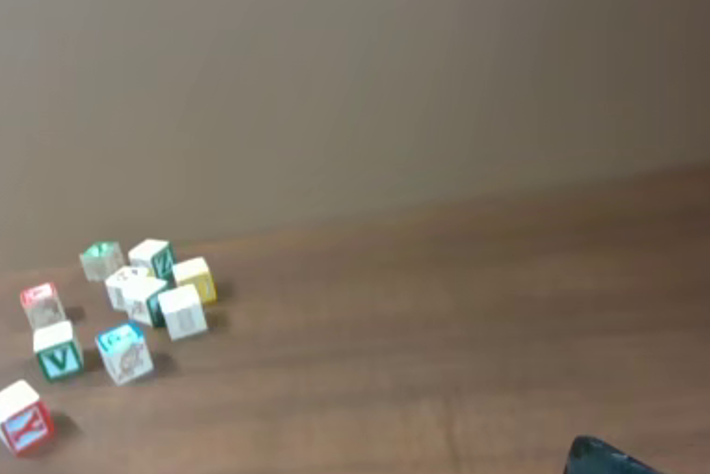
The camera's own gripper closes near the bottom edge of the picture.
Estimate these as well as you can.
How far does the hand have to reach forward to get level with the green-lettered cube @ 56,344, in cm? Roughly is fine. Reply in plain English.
Close to 31 cm.

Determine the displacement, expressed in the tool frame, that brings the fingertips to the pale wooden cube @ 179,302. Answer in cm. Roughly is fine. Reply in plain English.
The hand-frame displacement from the fingertips to the pale wooden cube @ 179,302 is 7 cm left, 17 cm down and 34 cm forward.

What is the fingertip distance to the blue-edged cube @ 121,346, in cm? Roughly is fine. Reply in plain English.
About 36 cm from the blue-edged cube @ 121,346.

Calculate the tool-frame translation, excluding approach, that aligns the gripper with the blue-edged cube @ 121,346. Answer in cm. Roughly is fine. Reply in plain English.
In the gripper frame, pointing the fingers straight at the blue-edged cube @ 121,346 calls for a shift of 11 cm left and 18 cm down.

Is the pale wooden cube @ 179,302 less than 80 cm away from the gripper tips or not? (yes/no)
yes

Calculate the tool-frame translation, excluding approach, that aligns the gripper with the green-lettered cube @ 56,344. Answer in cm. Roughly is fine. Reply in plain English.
The gripper should go 16 cm left and 19 cm down.

